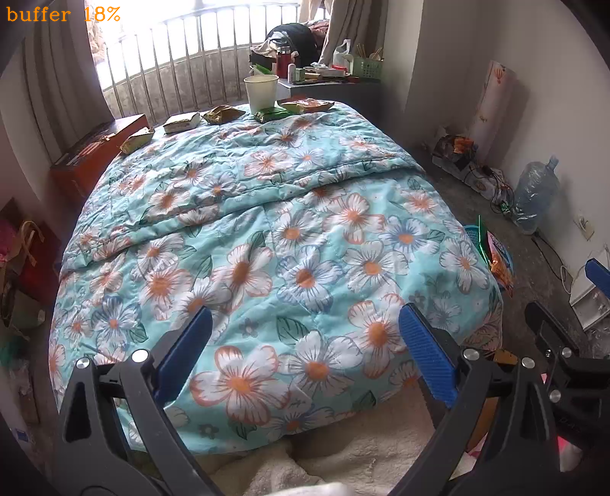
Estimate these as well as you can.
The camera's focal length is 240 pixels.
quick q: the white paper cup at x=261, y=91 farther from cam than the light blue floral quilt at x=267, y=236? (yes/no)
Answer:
Yes
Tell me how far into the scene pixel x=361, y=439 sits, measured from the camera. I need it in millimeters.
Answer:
164 mm
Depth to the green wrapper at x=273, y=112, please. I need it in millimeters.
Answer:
427 mm
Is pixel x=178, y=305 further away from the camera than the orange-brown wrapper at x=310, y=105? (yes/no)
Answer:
No
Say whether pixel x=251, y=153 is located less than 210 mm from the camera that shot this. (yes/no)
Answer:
No
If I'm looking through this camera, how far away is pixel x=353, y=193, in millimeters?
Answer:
297 mm
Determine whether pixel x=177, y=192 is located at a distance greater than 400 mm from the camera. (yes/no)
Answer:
No
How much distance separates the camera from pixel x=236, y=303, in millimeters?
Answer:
203 mm
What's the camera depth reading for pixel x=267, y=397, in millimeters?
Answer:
152 mm
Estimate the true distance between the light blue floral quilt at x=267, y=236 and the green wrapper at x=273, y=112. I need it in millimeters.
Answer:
314 mm
